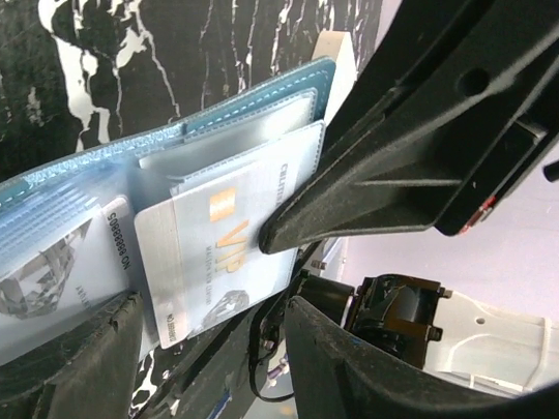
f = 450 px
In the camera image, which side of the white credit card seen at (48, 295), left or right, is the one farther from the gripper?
left
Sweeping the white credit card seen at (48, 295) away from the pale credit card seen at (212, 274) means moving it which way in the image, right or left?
left
